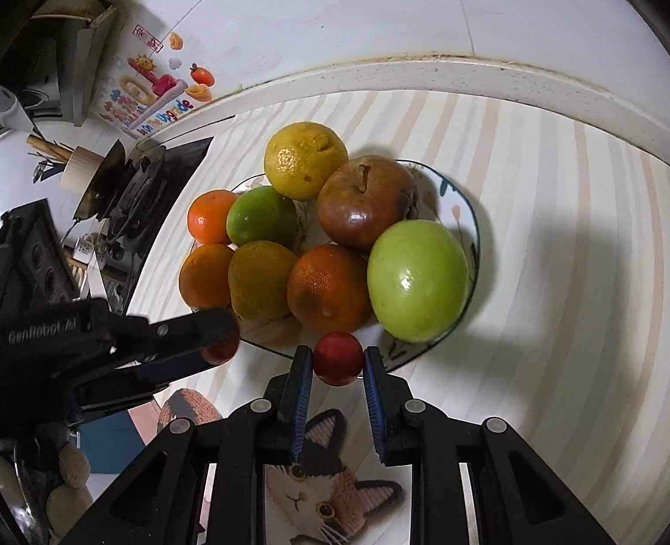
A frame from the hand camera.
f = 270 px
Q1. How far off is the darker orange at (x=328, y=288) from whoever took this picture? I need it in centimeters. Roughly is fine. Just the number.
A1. 14

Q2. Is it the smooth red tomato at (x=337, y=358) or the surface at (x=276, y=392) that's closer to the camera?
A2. surface at (x=276, y=392)

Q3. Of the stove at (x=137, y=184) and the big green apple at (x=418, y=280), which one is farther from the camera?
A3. stove

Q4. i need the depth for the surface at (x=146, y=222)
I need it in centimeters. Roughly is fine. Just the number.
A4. 44

